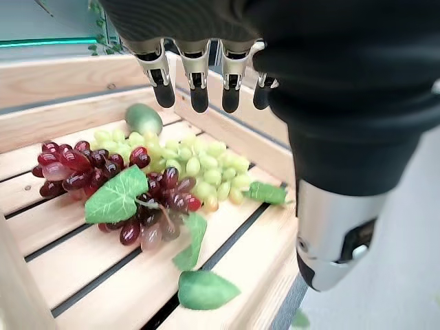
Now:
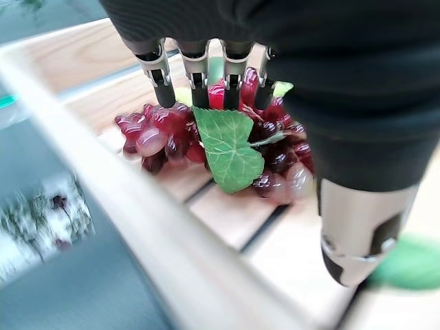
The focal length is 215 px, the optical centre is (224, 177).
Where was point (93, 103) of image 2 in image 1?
[18, 126]
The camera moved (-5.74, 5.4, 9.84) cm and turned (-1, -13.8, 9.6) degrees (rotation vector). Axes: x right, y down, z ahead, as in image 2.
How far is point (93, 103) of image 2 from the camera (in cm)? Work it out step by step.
Same point in image 1: (18, 126)
Lens distortion: small
Without the rotation = (18, 126) rotated by (1, 13.8, -9.6) degrees = (95, 156)
Parallax in y = 156 - 103 = 53 px
Pixels from centre = 156 - 177 = -21 px
Depth = (focal length × move down - pixels from centre × move ahead) / parallax = (215 × 5.4 - (-21) × 9.84) / 53 = (1161 - (-206.64)) / 53 = 1367.64 / 53 = 25.8 cm
